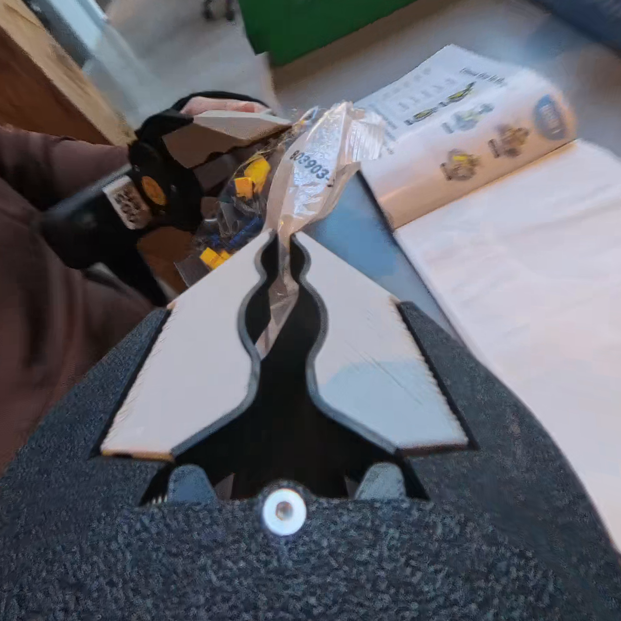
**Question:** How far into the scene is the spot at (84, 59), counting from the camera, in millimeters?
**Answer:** 3545 mm.

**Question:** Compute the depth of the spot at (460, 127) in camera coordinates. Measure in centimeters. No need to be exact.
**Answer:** 25 cm.

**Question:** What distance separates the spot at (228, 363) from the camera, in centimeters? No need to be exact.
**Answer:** 8 cm.

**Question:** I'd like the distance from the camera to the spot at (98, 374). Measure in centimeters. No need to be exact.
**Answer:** 8 cm.

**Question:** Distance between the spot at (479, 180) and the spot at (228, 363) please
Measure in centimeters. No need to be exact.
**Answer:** 23 cm.

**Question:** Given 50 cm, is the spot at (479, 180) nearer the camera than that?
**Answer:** Yes.

